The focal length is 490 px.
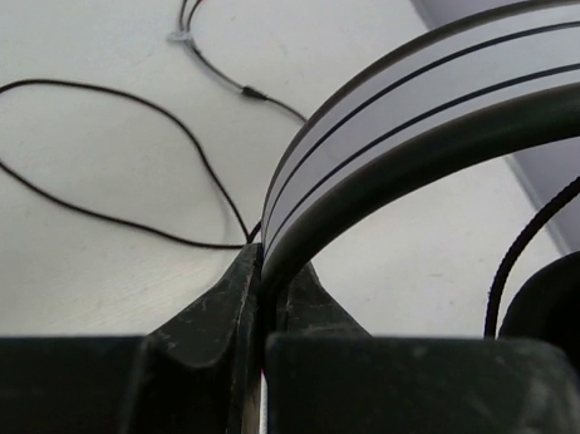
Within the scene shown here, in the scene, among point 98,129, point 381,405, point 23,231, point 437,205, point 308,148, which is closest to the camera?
point 381,405

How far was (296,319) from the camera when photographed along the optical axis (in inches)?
3.55

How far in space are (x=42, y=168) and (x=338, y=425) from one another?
457mm

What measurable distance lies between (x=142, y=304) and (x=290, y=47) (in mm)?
364

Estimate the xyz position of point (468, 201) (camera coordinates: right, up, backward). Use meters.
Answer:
(0.237, 0.021, -0.649)

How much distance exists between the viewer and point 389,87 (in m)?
0.098

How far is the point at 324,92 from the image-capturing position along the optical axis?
0.607m

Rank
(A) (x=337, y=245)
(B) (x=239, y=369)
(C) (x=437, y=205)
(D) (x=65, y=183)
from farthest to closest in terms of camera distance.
(C) (x=437, y=205)
(A) (x=337, y=245)
(D) (x=65, y=183)
(B) (x=239, y=369)

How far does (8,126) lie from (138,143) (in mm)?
112

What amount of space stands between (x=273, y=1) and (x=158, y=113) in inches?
9.50

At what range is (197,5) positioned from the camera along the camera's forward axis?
0.568 m

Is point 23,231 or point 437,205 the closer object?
point 23,231

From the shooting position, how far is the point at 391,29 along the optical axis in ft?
2.328

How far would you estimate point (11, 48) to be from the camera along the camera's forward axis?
0.454 meters

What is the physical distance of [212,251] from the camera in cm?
47.1

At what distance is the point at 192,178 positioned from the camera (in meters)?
0.488

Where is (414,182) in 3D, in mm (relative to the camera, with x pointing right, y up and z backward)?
(21, 6, -84)

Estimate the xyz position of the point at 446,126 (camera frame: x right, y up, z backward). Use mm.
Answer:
(26, 15, -82)

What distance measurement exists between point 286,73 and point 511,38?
523 millimetres

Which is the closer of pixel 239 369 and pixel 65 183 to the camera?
pixel 239 369

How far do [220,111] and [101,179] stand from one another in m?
0.151

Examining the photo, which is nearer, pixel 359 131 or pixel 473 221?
pixel 359 131

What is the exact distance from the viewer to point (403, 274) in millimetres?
560
